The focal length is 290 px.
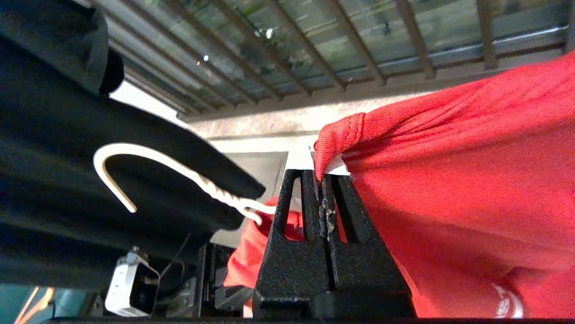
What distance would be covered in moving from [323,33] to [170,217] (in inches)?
22.40

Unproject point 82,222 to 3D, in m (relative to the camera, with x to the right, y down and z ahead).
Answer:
(-0.350, 0.100, 0.483)

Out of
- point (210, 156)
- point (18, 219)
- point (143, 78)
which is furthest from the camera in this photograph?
point (143, 78)

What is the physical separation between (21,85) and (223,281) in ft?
1.260

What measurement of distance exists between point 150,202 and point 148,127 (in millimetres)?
137

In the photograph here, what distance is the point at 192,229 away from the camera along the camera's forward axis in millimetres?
616

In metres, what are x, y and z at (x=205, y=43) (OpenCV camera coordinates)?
(-0.277, -0.394, 0.948)

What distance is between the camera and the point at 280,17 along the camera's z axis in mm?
711

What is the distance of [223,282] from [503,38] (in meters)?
0.691

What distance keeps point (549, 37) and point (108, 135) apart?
0.816 metres

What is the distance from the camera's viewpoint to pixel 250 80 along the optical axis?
1.077 meters

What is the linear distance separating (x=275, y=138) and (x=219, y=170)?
60.1cm

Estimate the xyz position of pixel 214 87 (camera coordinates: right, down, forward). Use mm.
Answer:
(-316, -319, 1213)

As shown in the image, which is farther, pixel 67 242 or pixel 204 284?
pixel 67 242

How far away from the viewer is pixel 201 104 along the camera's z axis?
1.401 m

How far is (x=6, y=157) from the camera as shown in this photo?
0.402 meters

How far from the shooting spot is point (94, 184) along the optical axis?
474mm

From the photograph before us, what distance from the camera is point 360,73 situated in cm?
82.7

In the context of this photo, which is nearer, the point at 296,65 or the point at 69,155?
the point at 69,155

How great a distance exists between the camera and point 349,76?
0.859 m

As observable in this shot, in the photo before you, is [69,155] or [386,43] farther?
[386,43]

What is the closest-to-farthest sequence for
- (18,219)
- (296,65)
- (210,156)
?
(18,219) < (210,156) < (296,65)

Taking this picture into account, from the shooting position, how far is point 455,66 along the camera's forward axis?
25.88 inches
